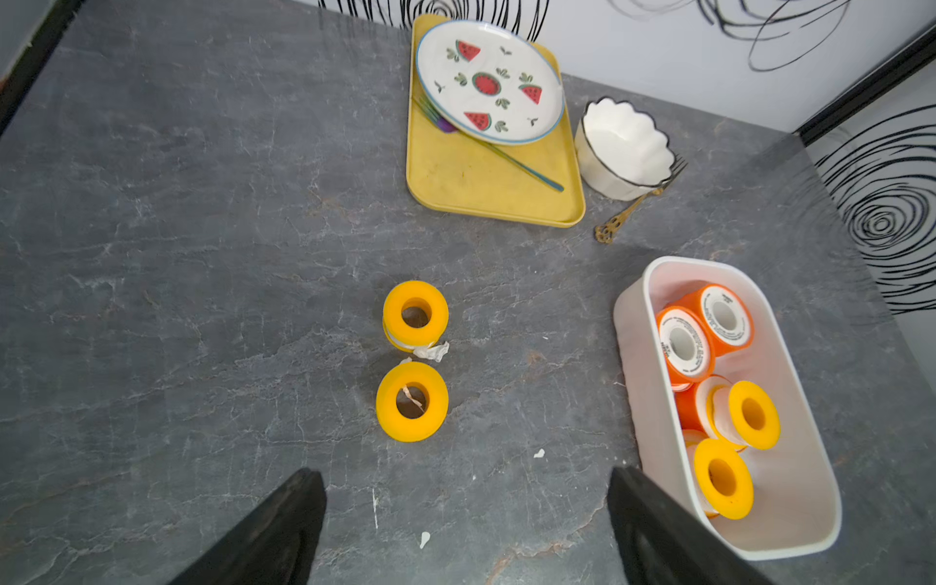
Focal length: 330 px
Q: Which side of the white storage box near x=791, y=525 would you tap to send it away from the middle of the picture, left or right?
A: left
Q: To measure how far the yellow-flanged spool near x=411, y=374 is from the gripper, holding the tape's zero end at the gripper, which way would the tape run as seen from the camera, left or right?
A: left
Q: Does the white storage box near x=791, y=525 lie within pixel columns 0 to width / 2?
A: no
